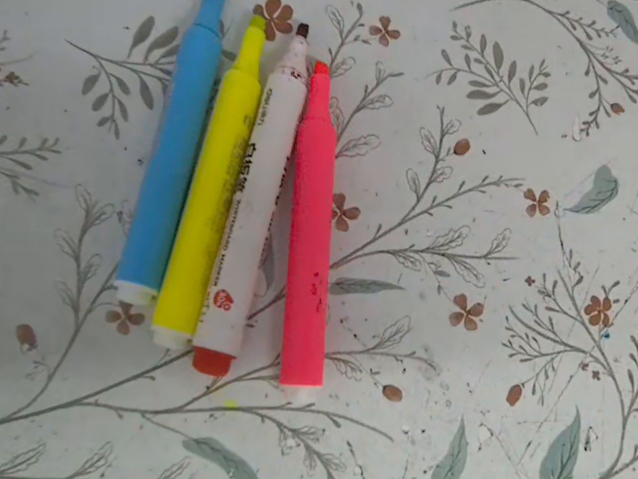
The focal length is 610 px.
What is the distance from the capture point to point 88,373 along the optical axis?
23.0 centimetres

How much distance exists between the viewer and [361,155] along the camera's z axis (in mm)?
251

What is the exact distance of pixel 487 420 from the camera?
0.763ft

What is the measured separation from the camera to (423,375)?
23.5 cm

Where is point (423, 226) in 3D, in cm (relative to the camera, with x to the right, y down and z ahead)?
(4.3, -0.4, 24.7)

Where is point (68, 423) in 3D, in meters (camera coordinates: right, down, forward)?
(-0.085, 0.061, 0.227)

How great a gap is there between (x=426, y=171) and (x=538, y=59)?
0.236ft

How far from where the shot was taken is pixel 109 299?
9.27 inches

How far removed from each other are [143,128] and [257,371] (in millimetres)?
96

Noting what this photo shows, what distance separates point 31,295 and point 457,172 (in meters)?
0.164

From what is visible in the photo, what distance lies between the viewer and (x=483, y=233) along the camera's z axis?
24.7 cm

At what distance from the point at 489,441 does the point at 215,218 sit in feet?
0.428

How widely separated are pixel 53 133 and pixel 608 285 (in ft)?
0.736

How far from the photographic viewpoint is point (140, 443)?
0.226 meters

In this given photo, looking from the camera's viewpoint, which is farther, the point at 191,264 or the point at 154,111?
the point at 154,111

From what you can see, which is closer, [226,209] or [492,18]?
[226,209]

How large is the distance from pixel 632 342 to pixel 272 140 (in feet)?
0.543

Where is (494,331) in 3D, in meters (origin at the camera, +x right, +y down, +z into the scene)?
(0.071, 0.035, 0.240)

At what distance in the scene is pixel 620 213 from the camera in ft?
0.826

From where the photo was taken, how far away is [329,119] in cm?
24.5

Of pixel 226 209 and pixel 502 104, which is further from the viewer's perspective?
pixel 502 104
